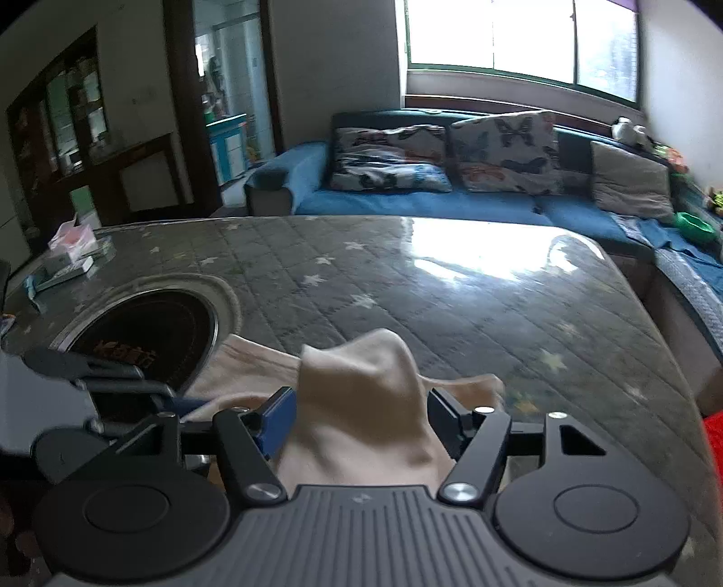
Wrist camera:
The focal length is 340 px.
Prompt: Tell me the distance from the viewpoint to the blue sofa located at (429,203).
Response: 4.7 ft

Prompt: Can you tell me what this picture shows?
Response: A black gripper reaches toward a crumpled pale pink cloth on a table, with a blue sofa, cushions and a bright window behind it.

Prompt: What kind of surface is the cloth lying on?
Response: It's lying on a table with a dark grey covering patterned with diagonal lines and stars.

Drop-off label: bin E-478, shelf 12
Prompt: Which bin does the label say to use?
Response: The label says to use bin E-478.

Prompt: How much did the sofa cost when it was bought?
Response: I can't tell from the photo what the sofa cost.

